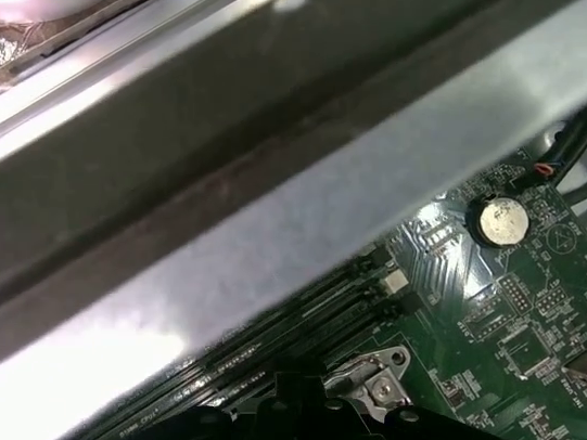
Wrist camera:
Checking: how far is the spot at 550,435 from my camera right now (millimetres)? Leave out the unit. 176
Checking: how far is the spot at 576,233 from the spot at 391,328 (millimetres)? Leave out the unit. 89
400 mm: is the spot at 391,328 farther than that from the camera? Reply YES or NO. NO.
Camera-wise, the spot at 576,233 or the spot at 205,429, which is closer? spot at 205,429
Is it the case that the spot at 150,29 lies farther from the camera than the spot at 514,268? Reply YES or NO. YES.
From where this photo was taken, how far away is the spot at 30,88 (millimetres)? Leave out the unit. 207
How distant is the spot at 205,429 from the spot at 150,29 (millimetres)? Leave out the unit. 194
